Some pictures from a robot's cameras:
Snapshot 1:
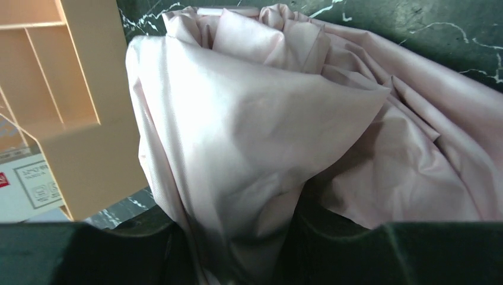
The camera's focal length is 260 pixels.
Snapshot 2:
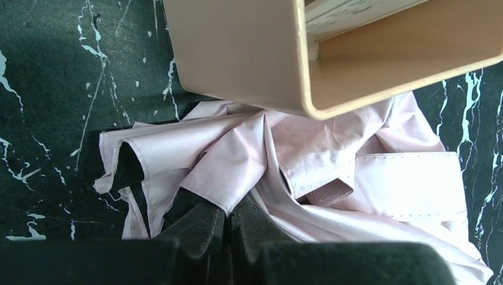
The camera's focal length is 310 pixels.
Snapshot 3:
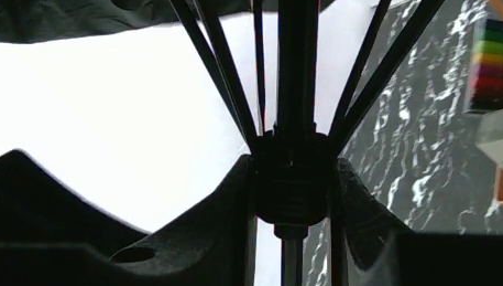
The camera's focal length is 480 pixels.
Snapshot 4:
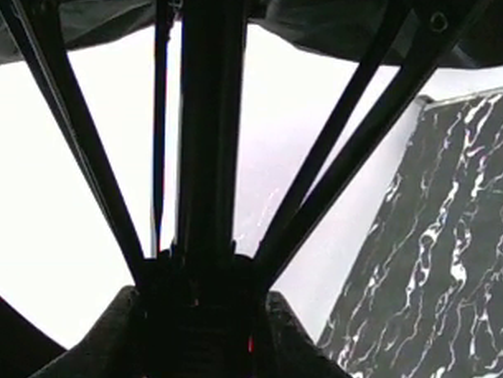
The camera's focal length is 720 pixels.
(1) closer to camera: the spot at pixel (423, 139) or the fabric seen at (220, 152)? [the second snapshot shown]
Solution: Should be the fabric seen at (220, 152).
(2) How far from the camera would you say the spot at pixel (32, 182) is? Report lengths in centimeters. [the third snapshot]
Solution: The spot at pixel (32, 182) sits about 23.1 centimetres away.
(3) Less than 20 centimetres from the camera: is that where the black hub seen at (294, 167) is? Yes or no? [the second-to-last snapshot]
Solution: yes
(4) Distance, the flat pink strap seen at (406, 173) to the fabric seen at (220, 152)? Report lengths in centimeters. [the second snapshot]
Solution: It's about 7.8 centimetres.
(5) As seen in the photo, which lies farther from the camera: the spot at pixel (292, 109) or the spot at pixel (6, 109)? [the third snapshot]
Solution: The spot at pixel (6, 109) sits farther back.
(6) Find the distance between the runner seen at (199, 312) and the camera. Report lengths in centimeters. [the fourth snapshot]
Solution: The runner seen at (199, 312) sits about 13.0 centimetres away.
